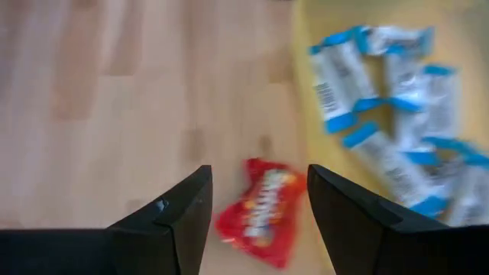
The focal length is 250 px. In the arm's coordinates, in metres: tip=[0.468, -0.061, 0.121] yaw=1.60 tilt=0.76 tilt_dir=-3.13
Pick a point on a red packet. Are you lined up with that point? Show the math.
Red packet: at (260, 211)
Going straight down, the gripper lands at: (254, 206)
Error right in the picture ~ 0.006 m
Error up in the picture ~ -0.004 m
Picture right, in the arm's axes = (cos(yaw), sin(yaw)) = (cos(1.60), sin(1.60)) = (-0.029, 1.000)
Picture up, in the arm's axes = (-sin(yaw), cos(yaw)) = (-1.000, -0.029)
Move = error right * picture right + error up * picture up = 0.006 * (-0.029, 1.000) + (-0.004) * (-1.000, -0.029) = (0.004, 0.006) m
Target = tip + move = (0.468, -0.061) + (0.004, 0.006) = (0.472, -0.055) m
Distance to move = sqrt(0.004**2 + 0.006**2) = 0.007 m
Lined up (within 0.02 m)? 0.007 < 0.02, so yes
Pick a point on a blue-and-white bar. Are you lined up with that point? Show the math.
Blue-and-white bar: at (343, 76)
Going straight down, the gripper lands at: (254, 206)
Error right in the picture ~ 0.091 m
Error up in the picture ~ 0.123 m
Picture right, in the arm's axes = (cos(yaw), sin(yaw)) = (cos(1.60), sin(1.60)) = (-0.029, 1.000)
Picture up, in the arm's axes = (-sin(yaw), cos(yaw)) = (-1.000, -0.029)
Move = error right * picture right + error up * picture up = 0.091 * (-0.029, 1.000) + 0.123 * (-1.000, -0.029) = (-0.126, 0.087) m
Target = tip + move = (0.468, -0.061) + (-0.126, 0.087) = (0.342, 0.026) m
Distance to move = sqrt((-0.126)**2 + 0.087**2) = 0.153 m
Lined up (within 0.02 m)? 0.153 >= 0.02, so no
